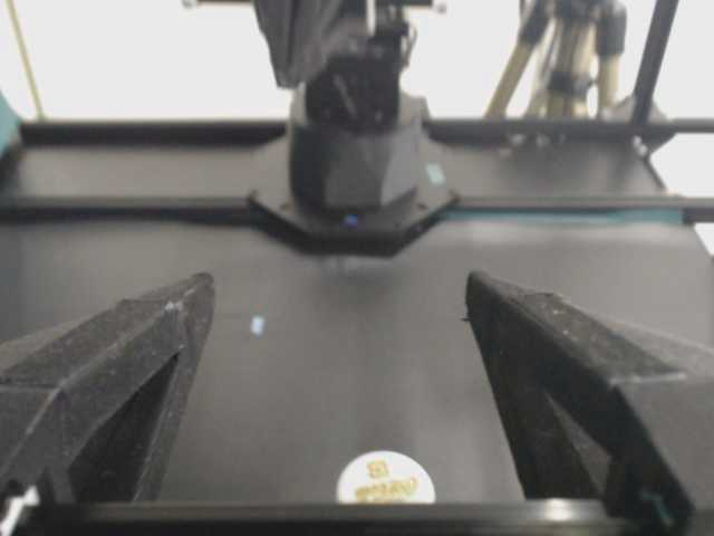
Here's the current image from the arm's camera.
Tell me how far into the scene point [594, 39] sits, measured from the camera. About 80 cm.
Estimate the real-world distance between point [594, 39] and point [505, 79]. About 11 cm.
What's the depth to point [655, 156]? About 72 cm.
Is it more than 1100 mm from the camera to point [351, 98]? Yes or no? No.
